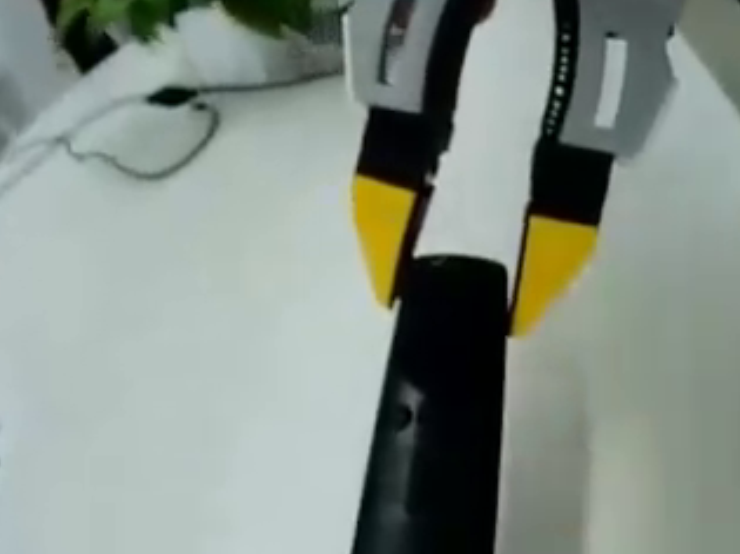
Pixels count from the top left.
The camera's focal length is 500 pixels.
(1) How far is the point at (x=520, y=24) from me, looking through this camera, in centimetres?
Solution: about 61.1 centimetres
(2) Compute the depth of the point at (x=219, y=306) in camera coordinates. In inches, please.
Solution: about 13.2 inches
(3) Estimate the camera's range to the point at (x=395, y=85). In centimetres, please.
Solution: about 13.1 centimetres
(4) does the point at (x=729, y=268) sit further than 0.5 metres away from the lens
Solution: no
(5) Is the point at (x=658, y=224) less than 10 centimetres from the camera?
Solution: no
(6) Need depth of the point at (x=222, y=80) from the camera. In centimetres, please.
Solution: about 60.3 centimetres
